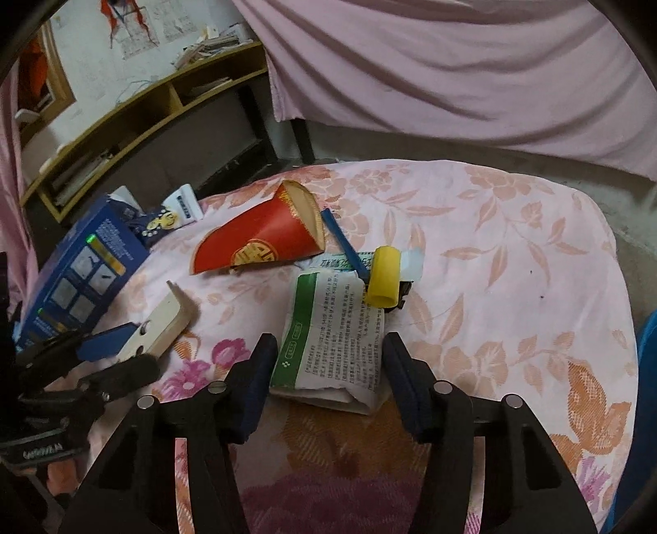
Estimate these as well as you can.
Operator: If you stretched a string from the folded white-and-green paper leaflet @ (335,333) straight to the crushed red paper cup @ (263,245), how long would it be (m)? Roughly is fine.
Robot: 0.06 meters
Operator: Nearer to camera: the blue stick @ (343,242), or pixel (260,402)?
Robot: pixel (260,402)
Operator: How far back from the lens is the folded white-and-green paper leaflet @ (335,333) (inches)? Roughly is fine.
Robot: 5 inches
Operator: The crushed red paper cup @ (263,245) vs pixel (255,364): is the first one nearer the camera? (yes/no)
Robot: no
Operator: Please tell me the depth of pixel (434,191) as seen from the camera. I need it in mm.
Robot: 168 millimeters
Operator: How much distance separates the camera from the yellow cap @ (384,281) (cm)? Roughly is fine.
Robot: 12 centimeters
